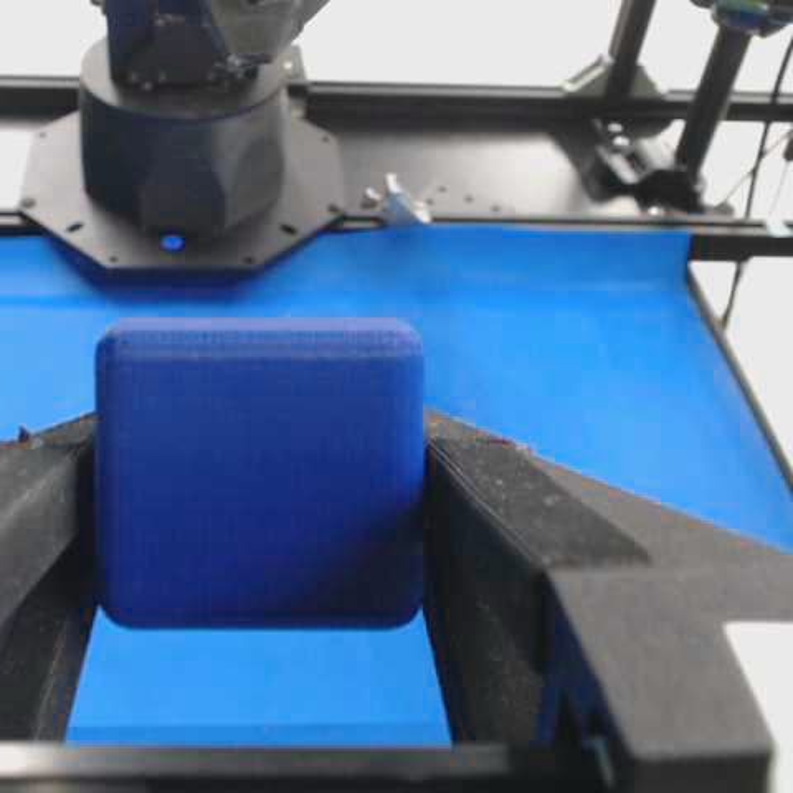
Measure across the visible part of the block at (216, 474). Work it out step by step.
Physical size ≈ 4.2 cm
Endpoints: (94, 474), (423, 474)
Apparent size = 423 − 94 = 329 px
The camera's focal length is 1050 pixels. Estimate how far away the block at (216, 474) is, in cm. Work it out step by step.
Distance from the camera = focal length × physical size ÷ apparent size = 1050 × 4.2 ÷ 329 = 13.4 cm
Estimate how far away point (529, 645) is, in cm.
10.0
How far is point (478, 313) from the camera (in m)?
0.62
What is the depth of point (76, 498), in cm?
14.0
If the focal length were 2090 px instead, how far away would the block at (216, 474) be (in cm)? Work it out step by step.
Distance from the camera = focal length × physical size ÷ apparent size = 2090 × 4.2 ÷ 329 = 26.7 cm
